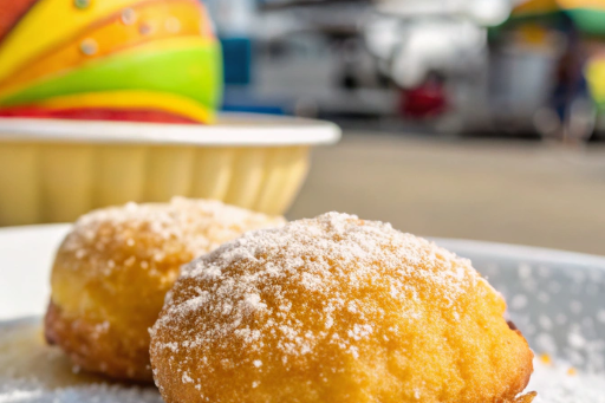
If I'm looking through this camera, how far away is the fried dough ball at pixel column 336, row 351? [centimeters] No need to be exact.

21

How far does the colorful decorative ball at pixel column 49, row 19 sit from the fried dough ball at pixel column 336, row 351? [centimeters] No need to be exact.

19

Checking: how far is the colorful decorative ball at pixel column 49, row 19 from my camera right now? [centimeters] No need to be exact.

37

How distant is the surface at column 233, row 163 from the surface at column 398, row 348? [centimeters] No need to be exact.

14

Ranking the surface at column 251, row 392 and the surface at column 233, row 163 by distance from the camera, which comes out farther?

surface at column 233, row 163

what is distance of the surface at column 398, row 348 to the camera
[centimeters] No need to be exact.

22

